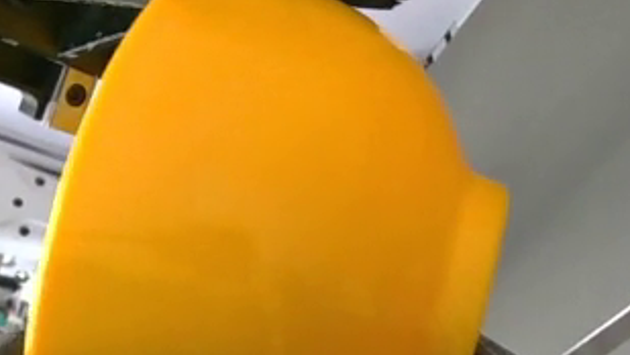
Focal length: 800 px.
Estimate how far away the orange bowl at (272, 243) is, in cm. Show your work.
Real size ≈ 6.6 cm
Edge pixels: (53, 213), (478, 327)
Apparent size = sqrt((478 - 53)^2 + (327 - 213)^2) = 440 px
Distance from the camera = focal length * real size / apparent size = 800 * 6.6 / 440 = 12.0 cm
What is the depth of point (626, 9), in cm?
49.7
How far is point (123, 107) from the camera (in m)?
0.11
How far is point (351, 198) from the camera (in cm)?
11.7
